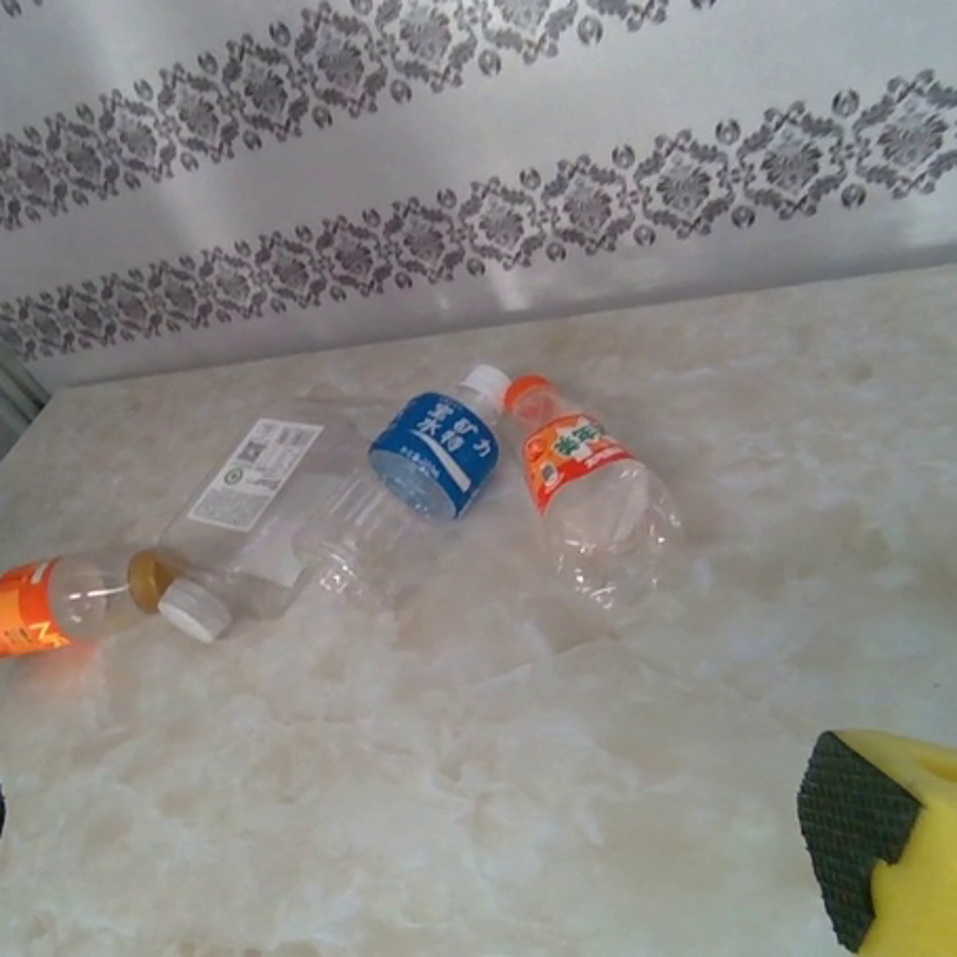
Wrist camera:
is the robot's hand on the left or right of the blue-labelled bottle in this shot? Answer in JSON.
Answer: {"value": "left"}
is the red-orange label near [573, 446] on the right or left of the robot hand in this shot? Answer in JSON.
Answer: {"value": "right"}
